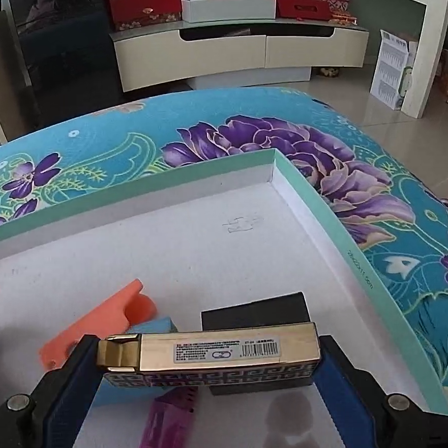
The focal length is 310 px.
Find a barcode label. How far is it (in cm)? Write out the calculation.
Position in the image: (250, 348)
Edge pixels: (174, 353), (279, 347)
Apparent size = √((279 − 174)² + (353 − 347)²) = 105 px
Real size ≈ 3.6 cm
Distance from the camera = focal length × real size ÷ apparent size = 310 × 3.6 ÷ 105 = 10.6 cm
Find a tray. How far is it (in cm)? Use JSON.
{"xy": [238, 229], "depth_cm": 21.3}
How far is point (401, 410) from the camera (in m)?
0.06
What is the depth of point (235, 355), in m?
0.10
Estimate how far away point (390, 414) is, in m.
0.06
